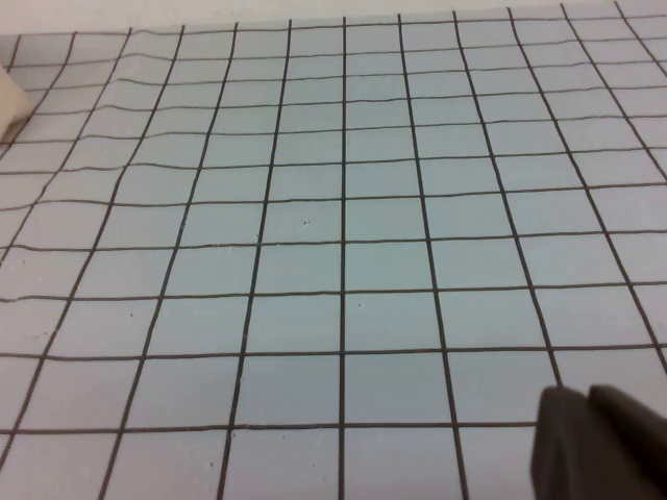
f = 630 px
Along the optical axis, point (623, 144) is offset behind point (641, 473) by 33.8 centimetres.
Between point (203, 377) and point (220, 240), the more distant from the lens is point (220, 240).
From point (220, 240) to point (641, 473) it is 31.2 centimetres.
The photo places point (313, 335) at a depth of 32.3 centimetres.
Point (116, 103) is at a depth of 49.5 centimetres.
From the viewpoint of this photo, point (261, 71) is 51.8 centimetres away.
